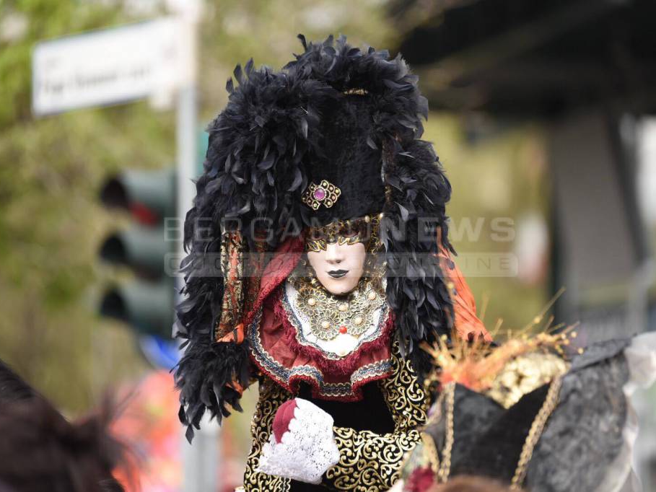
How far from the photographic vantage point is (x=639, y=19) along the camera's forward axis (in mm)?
24144

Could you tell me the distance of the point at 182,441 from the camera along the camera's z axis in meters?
13.2

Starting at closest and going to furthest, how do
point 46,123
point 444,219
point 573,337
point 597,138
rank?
point 573,337, point 444,219, point 46,123, point 597,138

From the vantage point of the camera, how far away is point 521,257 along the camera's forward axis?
31662 millimetres

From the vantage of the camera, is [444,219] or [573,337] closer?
[573,337]

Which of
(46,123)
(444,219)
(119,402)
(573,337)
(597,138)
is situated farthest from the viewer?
(597,138)

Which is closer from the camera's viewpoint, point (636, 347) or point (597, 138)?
point (636, 347)

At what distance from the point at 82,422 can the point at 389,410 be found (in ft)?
7.46

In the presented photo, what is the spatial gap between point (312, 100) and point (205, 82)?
42.5 ft

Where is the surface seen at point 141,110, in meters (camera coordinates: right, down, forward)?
(-1.78, -1.29, 20.77)

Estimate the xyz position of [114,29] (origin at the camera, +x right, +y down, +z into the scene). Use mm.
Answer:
(-1221, -1235, 12465)

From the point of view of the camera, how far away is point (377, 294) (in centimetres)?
666

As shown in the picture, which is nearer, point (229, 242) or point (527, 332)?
point (527, 332)

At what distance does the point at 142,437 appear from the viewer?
15.7ft

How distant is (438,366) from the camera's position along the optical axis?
20.9 feet

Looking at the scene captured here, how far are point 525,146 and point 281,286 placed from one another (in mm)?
25006

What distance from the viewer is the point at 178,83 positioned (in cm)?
1257

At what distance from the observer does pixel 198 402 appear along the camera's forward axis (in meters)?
6.48

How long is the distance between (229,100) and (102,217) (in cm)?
1628

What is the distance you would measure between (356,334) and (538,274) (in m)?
25.9

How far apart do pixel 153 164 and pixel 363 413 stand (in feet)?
46.3

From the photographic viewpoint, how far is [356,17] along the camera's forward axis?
69.4 ft

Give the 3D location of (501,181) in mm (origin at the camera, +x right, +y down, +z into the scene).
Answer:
(2590, -962, 32460)
